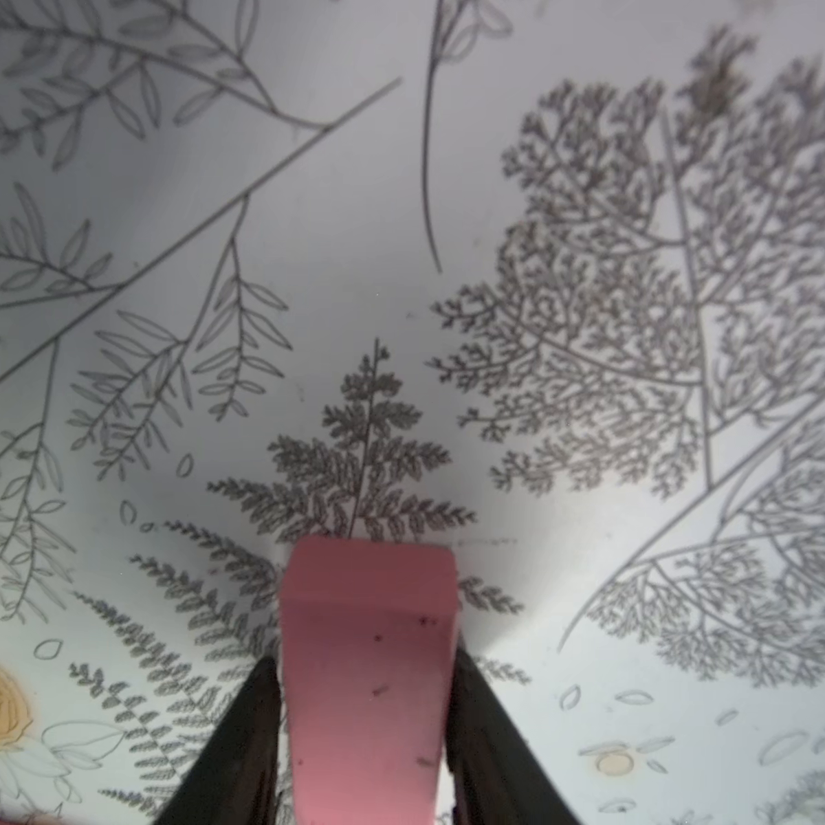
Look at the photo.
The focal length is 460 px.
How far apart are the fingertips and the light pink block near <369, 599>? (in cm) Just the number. 3.0
